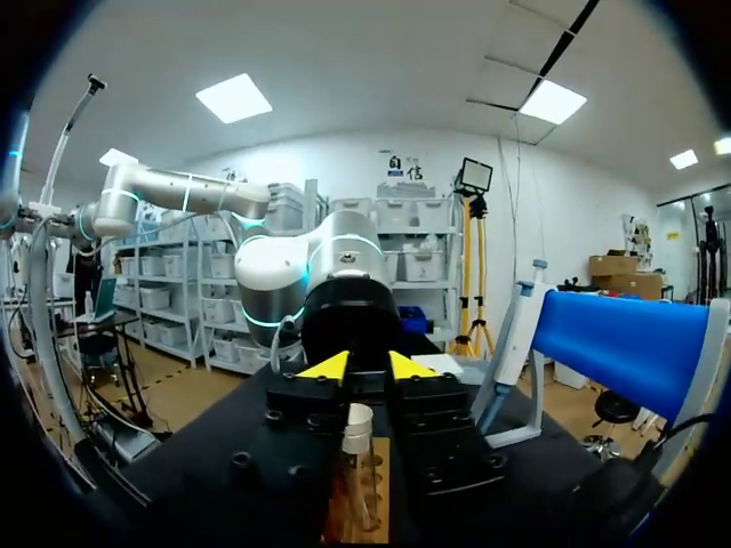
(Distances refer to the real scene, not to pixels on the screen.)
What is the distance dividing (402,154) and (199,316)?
2.843m

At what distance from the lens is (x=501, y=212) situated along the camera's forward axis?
7.498ft

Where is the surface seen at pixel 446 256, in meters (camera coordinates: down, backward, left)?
(-0.102, -2.201, -0.712)

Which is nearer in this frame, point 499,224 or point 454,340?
point 454,340

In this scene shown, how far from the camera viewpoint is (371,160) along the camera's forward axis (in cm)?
239.1

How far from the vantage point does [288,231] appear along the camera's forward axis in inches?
74.14

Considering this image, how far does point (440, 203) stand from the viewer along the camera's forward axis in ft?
5.851

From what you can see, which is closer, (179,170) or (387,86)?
(387,86)

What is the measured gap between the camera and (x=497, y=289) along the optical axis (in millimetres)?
2257

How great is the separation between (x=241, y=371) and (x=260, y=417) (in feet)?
6.282

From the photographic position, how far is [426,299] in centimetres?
229.4

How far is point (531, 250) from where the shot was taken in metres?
2.258

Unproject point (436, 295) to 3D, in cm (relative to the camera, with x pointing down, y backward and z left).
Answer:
(27.3, -228.3, -64.6)

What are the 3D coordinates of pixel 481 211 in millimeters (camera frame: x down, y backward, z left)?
(-458, -1813, -917)

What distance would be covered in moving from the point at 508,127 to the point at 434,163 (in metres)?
1.044

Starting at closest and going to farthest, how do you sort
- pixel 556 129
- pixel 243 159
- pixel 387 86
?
1. pixel 387 86
2. pixel 556 129
3. pixel 243 159

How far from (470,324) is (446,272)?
23.97 inches

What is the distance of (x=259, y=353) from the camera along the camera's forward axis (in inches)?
71.26

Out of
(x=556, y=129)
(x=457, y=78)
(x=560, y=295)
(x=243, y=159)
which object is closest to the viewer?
(x=560, y=295)

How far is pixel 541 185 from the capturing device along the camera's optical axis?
2.271 meters

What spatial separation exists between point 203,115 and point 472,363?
2.956 metres

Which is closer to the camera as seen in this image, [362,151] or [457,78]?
[457,78]

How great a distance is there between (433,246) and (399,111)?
1.500 m
